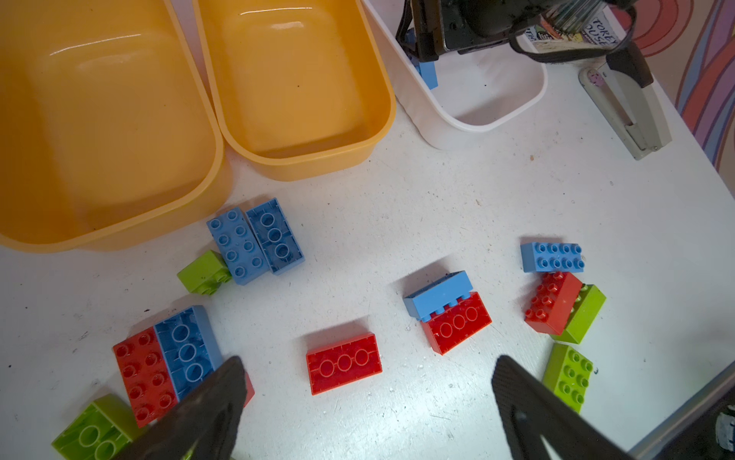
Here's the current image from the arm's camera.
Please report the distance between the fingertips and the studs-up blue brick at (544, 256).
28.8 cm.
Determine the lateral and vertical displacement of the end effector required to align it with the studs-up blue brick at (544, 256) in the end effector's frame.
20.6 cm to the right; 7.4 cm down.
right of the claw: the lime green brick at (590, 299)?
Yes.
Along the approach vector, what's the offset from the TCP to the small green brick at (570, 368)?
11.2 cm.
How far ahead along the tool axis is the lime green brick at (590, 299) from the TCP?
15.1 cm.
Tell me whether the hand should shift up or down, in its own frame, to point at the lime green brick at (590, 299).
Down.
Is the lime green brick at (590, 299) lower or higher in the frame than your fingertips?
Higher.
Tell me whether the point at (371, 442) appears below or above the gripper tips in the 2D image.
Below.
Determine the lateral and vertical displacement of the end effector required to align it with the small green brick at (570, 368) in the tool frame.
21.0 cm to the right; 15.3 cm down.
